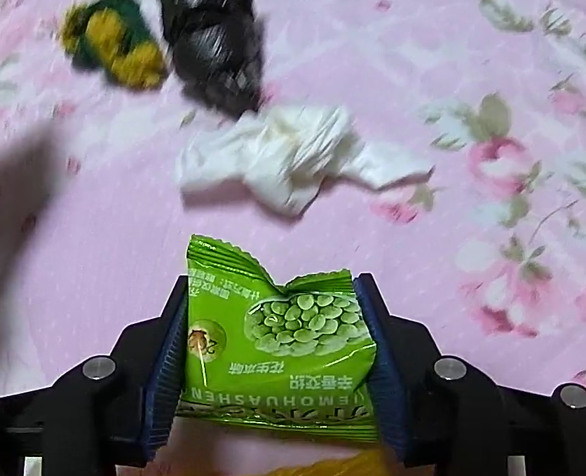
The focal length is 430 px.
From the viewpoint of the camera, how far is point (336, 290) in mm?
109

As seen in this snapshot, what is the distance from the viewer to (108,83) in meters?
0.198

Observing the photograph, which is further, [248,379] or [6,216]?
[6,216]

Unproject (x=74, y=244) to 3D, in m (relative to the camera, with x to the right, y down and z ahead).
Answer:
(-0.087, 0.004, 0.157)

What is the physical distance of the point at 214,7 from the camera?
6.41 inches

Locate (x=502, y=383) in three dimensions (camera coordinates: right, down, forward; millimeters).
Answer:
(67, 49, 122)

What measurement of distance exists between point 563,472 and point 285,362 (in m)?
0.064

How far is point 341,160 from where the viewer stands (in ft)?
0.518

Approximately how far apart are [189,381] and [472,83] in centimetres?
17.1

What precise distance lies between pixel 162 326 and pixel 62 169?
0.121 meters

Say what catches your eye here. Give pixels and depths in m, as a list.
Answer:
- black crumpled bag (216, 31): 0.165 m
- crumpled white tissue (294, 158): 0.142 m
- green snack packet (280, 340): 0.101 m

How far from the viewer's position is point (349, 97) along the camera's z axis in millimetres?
181

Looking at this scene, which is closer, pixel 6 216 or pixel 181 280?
pixel 181 280

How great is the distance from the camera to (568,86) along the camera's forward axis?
17.4cm

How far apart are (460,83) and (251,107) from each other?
97 millimetres

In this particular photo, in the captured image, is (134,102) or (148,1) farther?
(148,1)

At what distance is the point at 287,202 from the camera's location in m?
0.145

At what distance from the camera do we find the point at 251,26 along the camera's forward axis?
0.574ft
